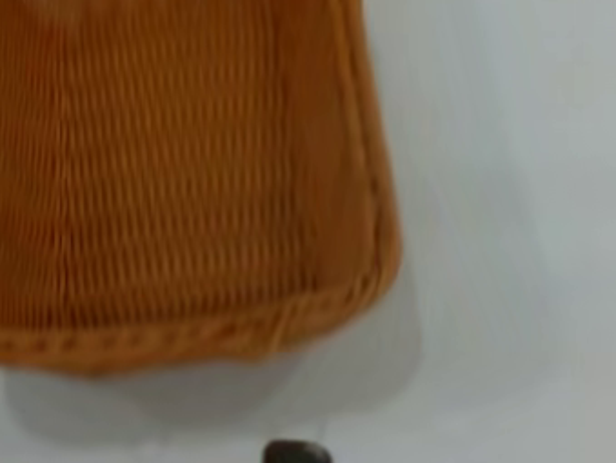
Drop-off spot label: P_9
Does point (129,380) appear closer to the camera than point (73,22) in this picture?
yes
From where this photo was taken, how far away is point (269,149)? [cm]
56 centimeters
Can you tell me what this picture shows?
A slightly blurry view looking down at part of a woven basket with rounded corners, resting on a pale surface, with a small dark object at the bottom edge.
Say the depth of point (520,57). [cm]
58 centimeters
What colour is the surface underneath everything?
It's a pale whitish grey.
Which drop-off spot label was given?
P_9
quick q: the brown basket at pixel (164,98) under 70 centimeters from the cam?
yes
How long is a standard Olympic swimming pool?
An Olympic swimming pool is 50 metres long.
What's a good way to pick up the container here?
Grip it by the rim.
